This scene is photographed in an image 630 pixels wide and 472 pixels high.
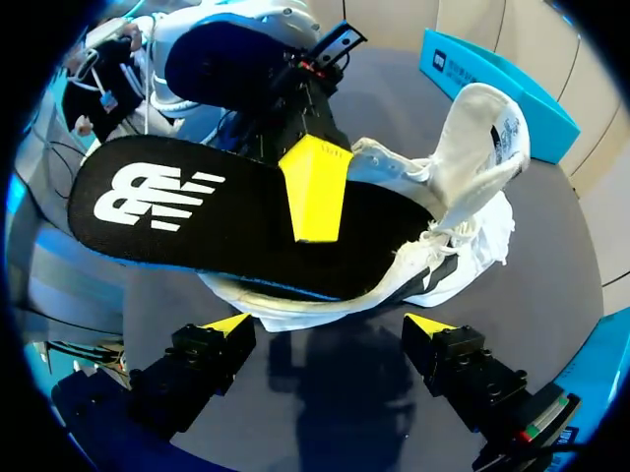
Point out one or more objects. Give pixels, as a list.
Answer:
- shoe (472, 148)

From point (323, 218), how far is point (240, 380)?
0.192 metres

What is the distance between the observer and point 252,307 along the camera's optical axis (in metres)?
0.108

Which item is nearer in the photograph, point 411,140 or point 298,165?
point 298,165

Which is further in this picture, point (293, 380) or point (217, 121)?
point (217, 121)

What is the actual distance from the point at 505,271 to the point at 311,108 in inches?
10.39

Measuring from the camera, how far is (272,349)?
0.176m

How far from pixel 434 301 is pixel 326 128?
0.167m

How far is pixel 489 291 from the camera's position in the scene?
177 mm

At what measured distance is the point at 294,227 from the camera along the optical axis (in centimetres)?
8.3

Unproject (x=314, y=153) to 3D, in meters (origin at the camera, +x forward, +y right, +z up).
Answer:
(0.078, -0.006, 0.035)

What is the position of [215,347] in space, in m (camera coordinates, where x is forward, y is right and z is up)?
(0.063, -0.044, -0.041)

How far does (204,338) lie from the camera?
64 millimetres

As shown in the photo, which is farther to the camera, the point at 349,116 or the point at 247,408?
the point at 349,116

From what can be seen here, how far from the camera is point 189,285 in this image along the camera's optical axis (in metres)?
0.206

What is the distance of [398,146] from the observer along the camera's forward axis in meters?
0.263

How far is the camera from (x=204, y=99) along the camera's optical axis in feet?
0.310

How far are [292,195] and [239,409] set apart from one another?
22.2 cm
